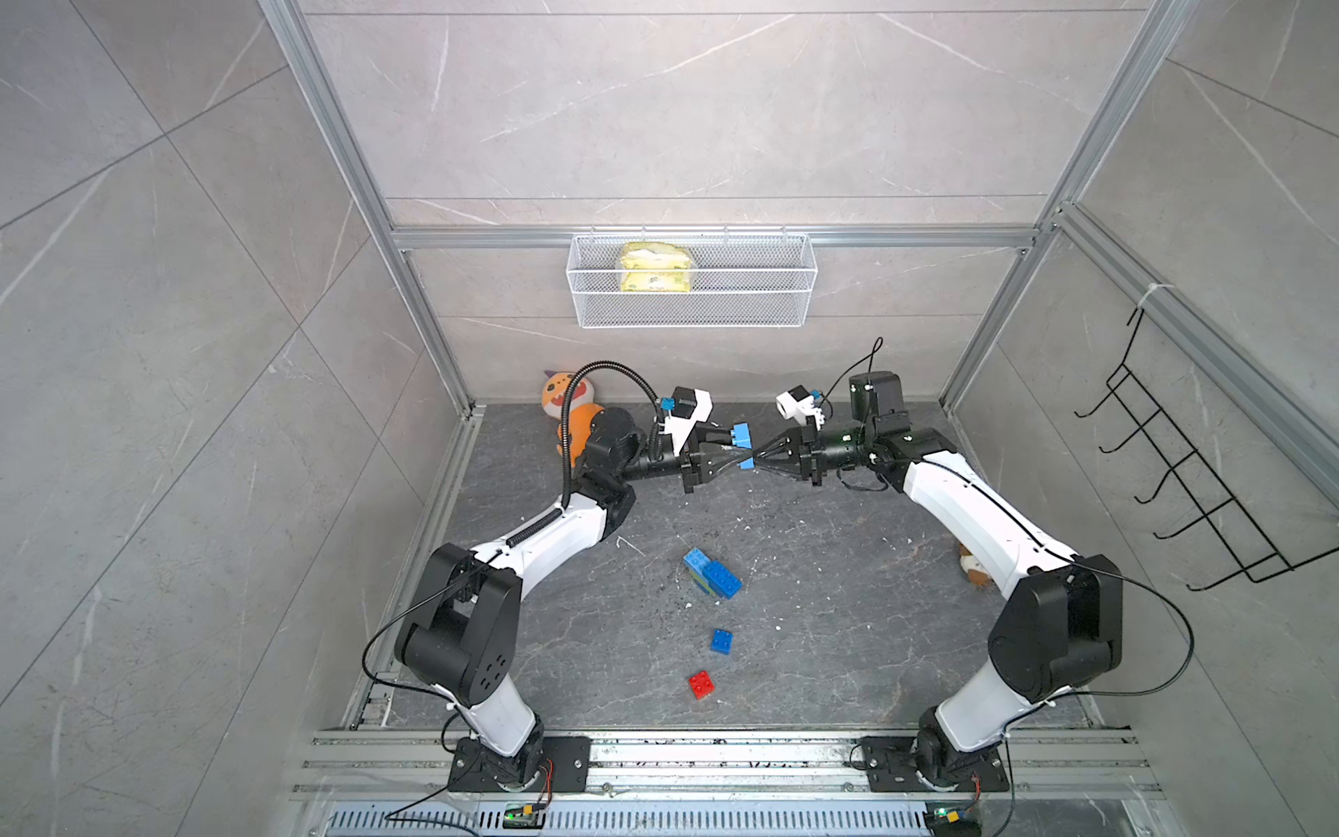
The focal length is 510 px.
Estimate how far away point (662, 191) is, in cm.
88.3
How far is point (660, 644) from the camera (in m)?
0.871
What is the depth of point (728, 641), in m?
0.860
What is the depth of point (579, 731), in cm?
78.9
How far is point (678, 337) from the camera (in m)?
1.124
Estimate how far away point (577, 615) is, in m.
0.901
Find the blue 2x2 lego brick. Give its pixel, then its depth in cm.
(722, 642), 85.2 cm
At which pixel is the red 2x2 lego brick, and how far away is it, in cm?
(701, 683), 81.2 cm
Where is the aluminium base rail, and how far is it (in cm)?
(330, 764), 77.1 cm
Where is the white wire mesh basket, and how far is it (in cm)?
(643, 282), 88.3 cm
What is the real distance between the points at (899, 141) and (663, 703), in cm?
98.6
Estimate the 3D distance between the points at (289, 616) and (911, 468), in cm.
87.5
